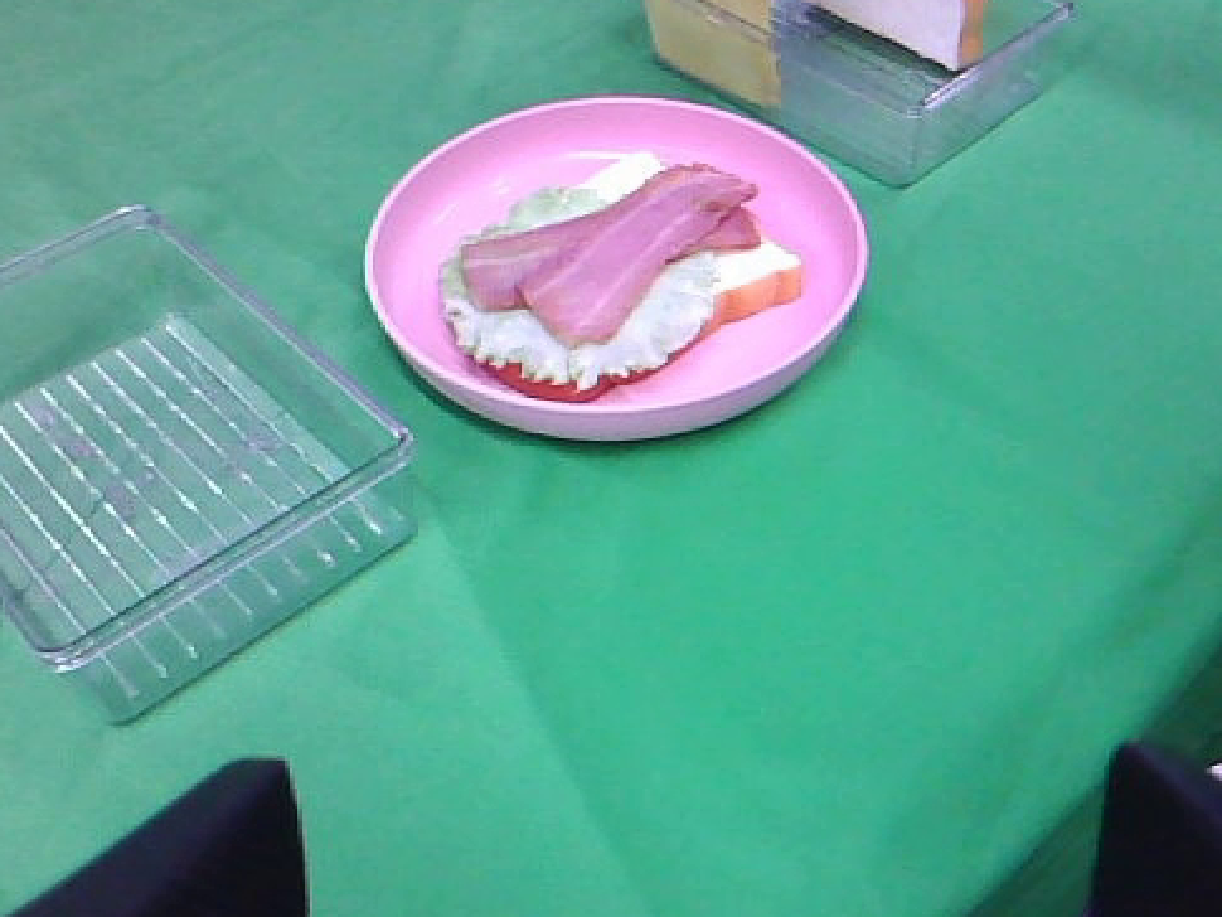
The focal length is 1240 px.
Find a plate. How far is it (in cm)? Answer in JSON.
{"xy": [485, 170], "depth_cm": 57.6}
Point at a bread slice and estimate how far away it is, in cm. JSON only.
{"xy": [928, 6], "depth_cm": 65.1}
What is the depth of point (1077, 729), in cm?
41.7
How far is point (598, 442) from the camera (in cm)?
49.3
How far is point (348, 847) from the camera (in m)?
0.383
